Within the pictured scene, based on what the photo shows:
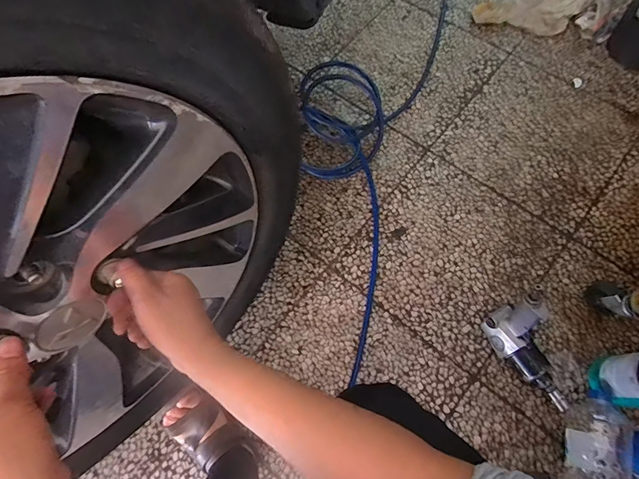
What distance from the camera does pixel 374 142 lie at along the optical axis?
94.1 centimetres

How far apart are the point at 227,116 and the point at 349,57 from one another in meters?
0.828

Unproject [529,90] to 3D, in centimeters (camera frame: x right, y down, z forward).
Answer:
(55.0, -38.8, 95.5)

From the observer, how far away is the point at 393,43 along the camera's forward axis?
1.062 meters

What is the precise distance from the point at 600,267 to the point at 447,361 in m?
0.402

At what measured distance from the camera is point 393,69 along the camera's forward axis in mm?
1024

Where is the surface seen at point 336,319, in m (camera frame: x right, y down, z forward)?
(0.039, 0.174, 0.800)

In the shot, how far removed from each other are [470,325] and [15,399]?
0.722 meters

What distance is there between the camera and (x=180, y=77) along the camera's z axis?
292 millimetres

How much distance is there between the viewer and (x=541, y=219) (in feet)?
2.706

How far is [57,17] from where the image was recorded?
8.53 inches

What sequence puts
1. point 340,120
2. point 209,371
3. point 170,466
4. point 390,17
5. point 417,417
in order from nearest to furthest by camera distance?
point 209,371 → point 417,417 → point 170,466 → point 340,120 → point 390,17

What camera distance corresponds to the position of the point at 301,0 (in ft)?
1.421

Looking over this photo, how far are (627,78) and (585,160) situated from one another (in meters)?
0.276

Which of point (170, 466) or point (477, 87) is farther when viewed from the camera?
point (477, 87)

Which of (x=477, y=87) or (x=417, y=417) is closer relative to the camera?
(x=417, y=417)

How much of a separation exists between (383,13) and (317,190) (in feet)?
1.937

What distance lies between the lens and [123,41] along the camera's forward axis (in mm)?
246

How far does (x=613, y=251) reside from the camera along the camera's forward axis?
782mm

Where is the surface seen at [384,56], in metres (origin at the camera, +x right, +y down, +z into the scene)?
(0.184, -0.506, 1.051)

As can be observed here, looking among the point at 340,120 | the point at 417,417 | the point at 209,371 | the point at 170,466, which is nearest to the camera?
the point at 209,371

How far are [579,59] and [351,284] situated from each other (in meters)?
0.857

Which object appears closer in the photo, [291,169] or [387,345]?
[291,169]
